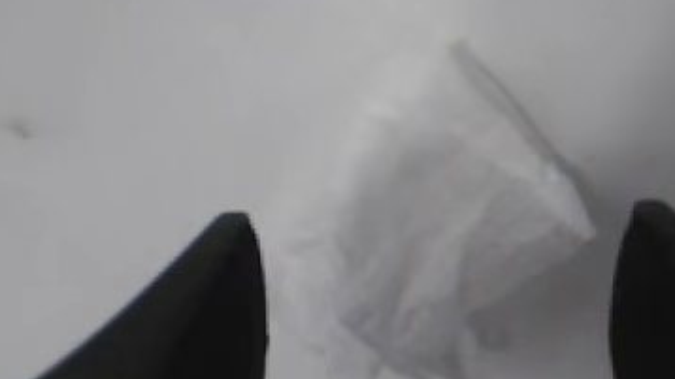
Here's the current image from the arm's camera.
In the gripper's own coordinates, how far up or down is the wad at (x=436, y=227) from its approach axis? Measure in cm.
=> 2.7 cm down
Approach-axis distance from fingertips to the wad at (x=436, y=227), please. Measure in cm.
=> 5.5 cm
